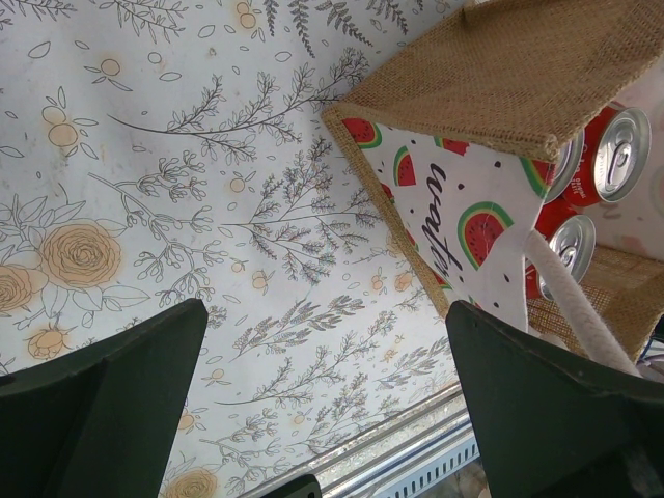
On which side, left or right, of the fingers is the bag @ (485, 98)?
right
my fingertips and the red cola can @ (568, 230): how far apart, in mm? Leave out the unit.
160
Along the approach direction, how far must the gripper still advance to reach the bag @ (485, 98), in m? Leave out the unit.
0.106
